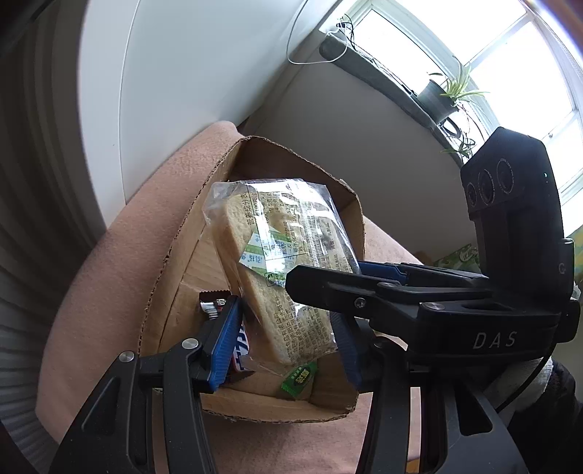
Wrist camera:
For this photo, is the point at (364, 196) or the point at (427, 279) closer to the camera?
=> The point at (427, 279).
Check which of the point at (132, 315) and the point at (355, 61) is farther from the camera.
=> The point at (355, 61).
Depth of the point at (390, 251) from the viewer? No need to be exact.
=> 0.38 m.
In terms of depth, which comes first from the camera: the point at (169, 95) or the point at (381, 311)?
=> The point at (381, 311).
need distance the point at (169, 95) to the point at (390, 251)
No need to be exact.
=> 0.41 m.
